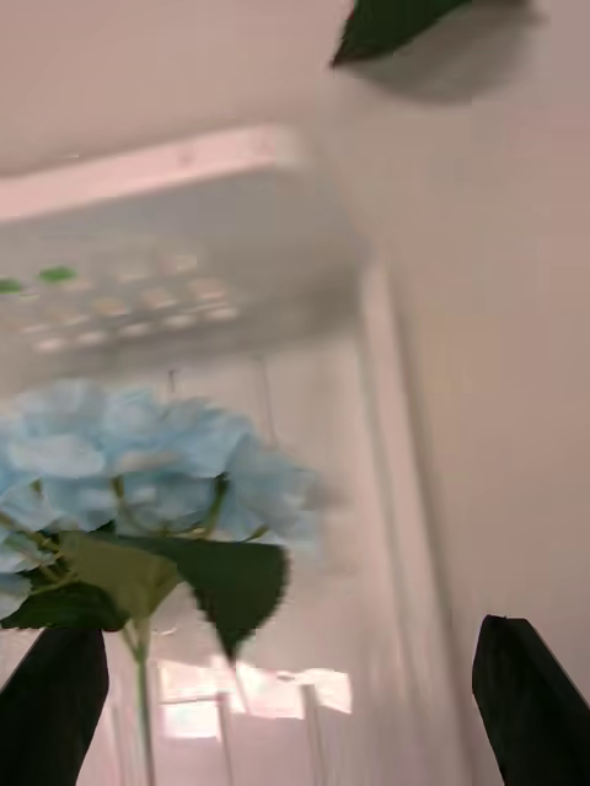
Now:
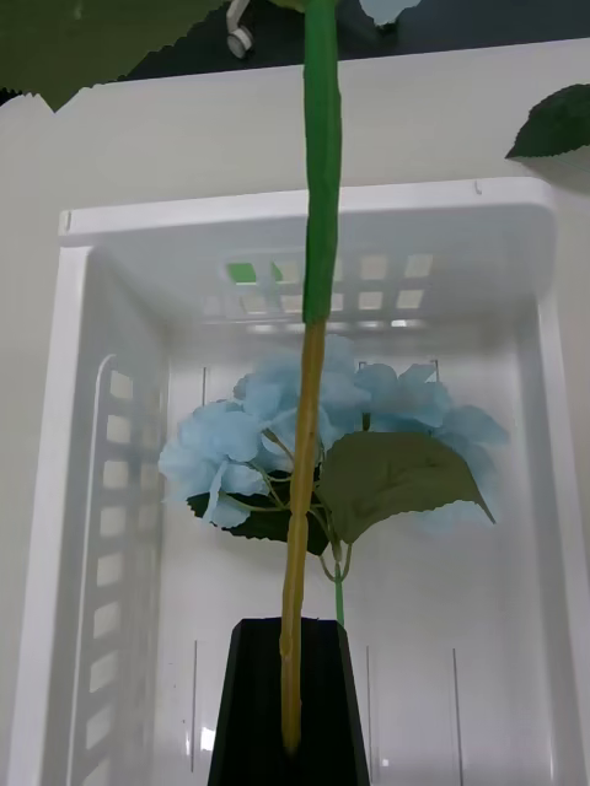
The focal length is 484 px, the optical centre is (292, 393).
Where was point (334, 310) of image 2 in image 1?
[121, 313]
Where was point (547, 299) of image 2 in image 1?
[372, 266]
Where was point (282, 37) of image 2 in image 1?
out of view
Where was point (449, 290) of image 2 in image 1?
[246, 273]
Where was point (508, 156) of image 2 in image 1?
[332, 63]
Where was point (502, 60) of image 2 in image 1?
out of view
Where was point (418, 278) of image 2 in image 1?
[193, 268]
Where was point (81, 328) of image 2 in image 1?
out of view
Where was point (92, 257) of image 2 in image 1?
out of view
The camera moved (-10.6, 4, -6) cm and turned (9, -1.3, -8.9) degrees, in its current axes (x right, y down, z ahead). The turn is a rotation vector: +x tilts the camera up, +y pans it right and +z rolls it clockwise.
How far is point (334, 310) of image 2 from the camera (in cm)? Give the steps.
Same point in image 1: (121, 313)
Lens distortion: small
Corrected for the turn = (121, 313) rotated by (-9, 1.3, 8.9) degrees = (144, 366)
Parallax in x = 144 - 334 = -190 px
Pixels from centre = 144 - 292 = -148 px
Depth = (focal length · move right - pixels from centre · move ahead) / parallax = (484 · (-10.6) - (-148) · (-6)) / (-190) = (-5130.4 - 888) / (-190) = -6018.4 / (-190) = 31.7 cm
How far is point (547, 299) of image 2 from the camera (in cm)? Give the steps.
Same point in image 1: (372, 266)
Lens distortion: small
Corrected for the turn = (372, 266) rotated by (-9, 1.3, 8.9) degrees = (394, 358)
Parallax in x = 394 - 547 = -153 px
Pixels from centre = 394 - 292 = 102 px
Depth = (focal length · move right - pixels from centre · move ahead) / parallax = (484 · (-10.6) - 102 · (-6)) / (-153) = (-5130.4 - (-612)) / (-153) = -4518.4 / (-153) = 29.5 cm
